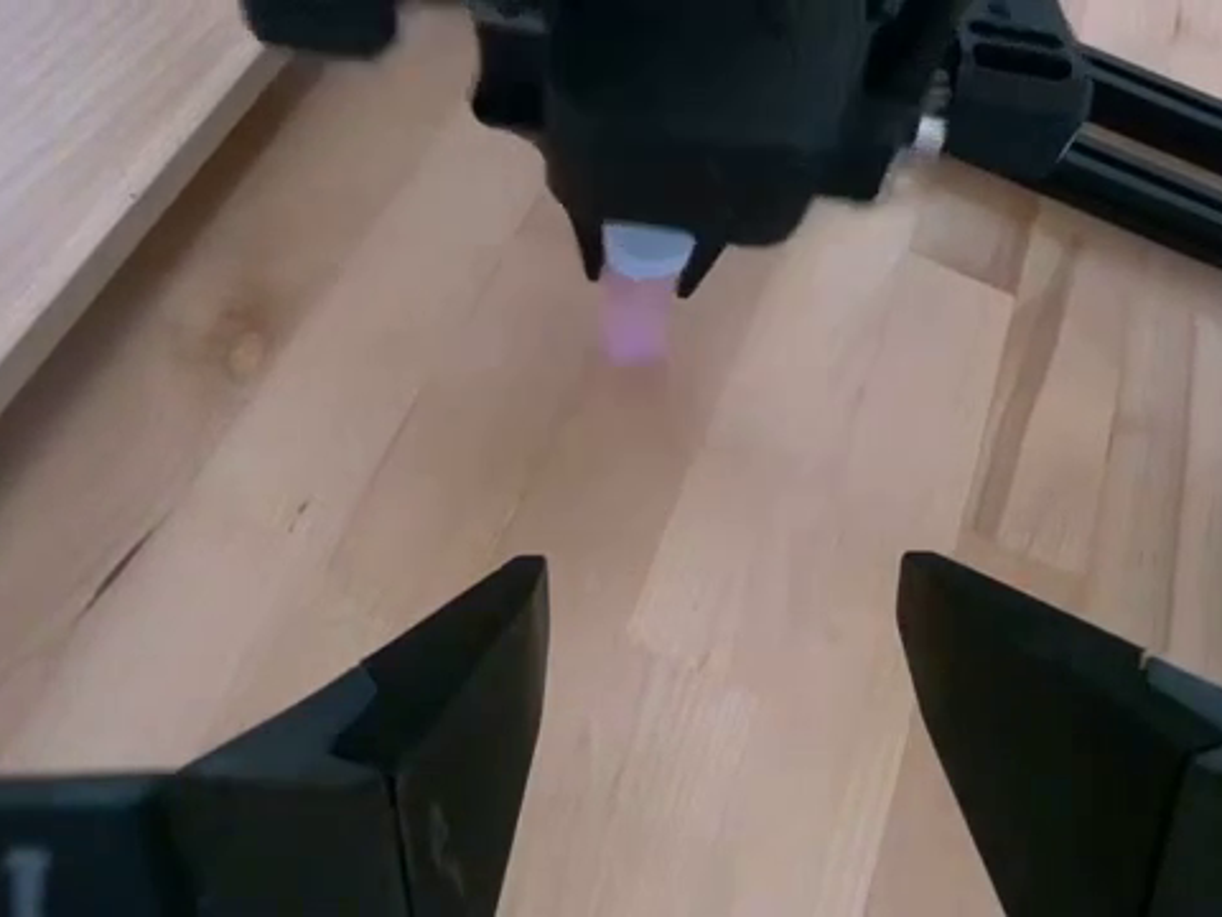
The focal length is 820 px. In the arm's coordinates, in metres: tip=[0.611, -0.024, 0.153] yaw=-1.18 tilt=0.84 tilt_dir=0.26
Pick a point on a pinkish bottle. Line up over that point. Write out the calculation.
Pinkish bottle: pixel (650, 250)
Where the gripper would land: (635, 744)
Error right in the image ≈ -0.006 m
Error up in the image ≈ 0.125 m
Image right, in the arm's axes = (cos(yaw), sin(yaw)) = (cos(-1.18), sin(-1.18)) = (0.381, -0.925)
Image up, in the arm's axes = (-sin(yaw), cos(yaw)) = (0.925, 0.381)
Move = error right × image right + error up × image up = -0.006 × (0.381, -0.925) + 0.125 × (0.925, 0.381) = (0.113, 0.053) m
New position = tip + move = (0.611, -0.024) + (0.113, 0.053) = (0.724, 0.029) m
Length of the move = √(0.113² + 0.053²) = 0.125 m
Lined up already (within 0.02 m)? 0.125 ≥ 0.02, so no
